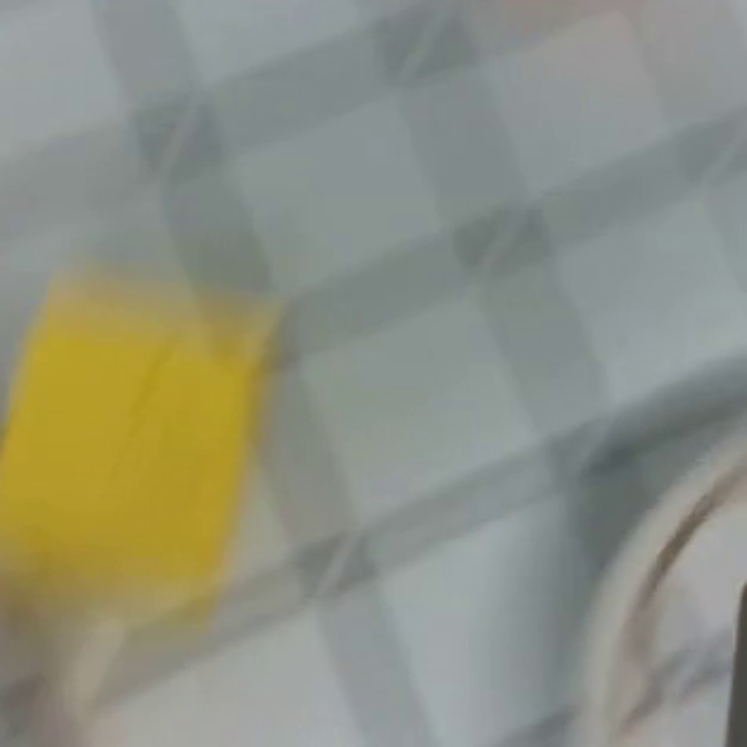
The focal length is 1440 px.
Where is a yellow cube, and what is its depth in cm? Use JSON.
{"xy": [113, 488], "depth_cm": 21.1}
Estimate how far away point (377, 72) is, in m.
0.277
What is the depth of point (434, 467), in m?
0.255
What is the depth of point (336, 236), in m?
0.267
